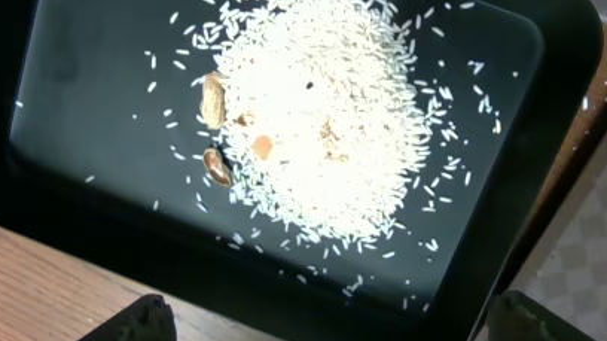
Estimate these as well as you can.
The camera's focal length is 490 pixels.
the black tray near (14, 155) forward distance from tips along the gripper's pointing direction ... 16.8 centimetres.
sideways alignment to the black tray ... 17.4 centimetres left.
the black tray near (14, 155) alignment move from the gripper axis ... 17.4 centimetres left, 4.9 centimetres down.
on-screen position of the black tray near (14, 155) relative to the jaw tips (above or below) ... Above.
